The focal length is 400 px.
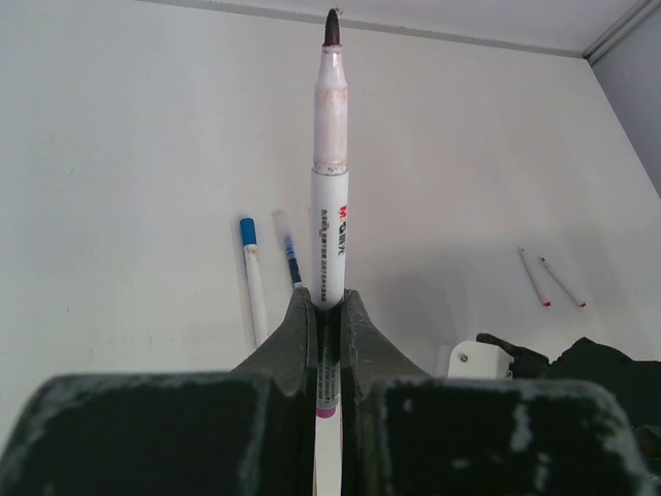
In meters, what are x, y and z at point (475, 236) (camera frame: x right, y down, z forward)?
(0.194, -0.017, 0.548)

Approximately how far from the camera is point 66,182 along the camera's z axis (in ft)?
1.32

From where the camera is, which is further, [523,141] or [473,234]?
[523,141]

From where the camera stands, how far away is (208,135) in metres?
0.48

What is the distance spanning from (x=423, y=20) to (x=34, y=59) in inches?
22.43

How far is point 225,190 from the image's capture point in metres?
0.46

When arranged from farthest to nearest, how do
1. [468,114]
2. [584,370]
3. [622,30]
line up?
[622,30], [468,114], [584,370]

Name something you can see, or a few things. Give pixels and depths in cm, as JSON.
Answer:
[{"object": "uncapped blue pen", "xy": [288, 248], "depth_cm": 44.8}, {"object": "blue-capped pen", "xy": [249, 274], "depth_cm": 41.9}]

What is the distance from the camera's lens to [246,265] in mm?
424

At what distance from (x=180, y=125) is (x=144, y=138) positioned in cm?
4.4

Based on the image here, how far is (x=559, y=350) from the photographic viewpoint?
519 mm

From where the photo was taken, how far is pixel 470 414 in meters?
0.03

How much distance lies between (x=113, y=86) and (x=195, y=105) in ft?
0.30

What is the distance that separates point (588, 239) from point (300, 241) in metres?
0.46

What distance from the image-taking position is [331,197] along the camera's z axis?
104mm

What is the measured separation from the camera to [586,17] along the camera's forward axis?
761 mm

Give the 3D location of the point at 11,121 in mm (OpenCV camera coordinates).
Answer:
(-331, -131, 410)

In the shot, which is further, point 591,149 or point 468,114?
point 591,149
